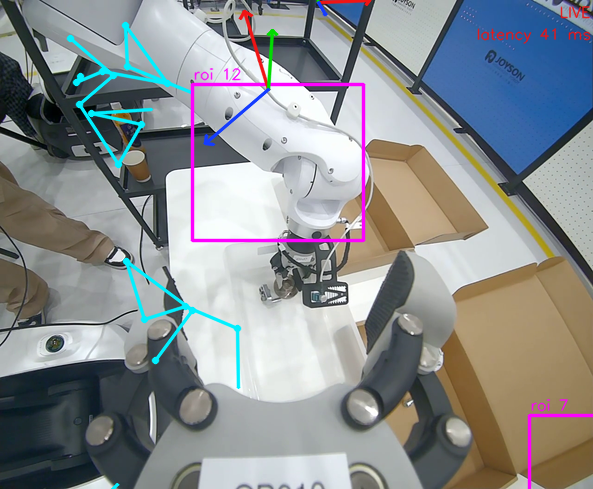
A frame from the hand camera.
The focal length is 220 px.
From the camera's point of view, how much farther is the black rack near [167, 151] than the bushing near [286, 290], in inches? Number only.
15.8
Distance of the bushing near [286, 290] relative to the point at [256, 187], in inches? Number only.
11.5
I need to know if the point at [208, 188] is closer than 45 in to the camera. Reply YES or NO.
YES
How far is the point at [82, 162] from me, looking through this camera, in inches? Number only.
48.5
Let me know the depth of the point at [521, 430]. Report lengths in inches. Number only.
12.6
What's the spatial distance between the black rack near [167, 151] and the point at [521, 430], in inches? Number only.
46.9
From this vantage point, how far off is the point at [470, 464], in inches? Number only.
13.9
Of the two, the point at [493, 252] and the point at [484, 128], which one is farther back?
point at [484, 128]
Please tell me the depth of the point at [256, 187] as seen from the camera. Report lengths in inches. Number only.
23.1
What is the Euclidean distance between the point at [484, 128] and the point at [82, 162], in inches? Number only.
109.6
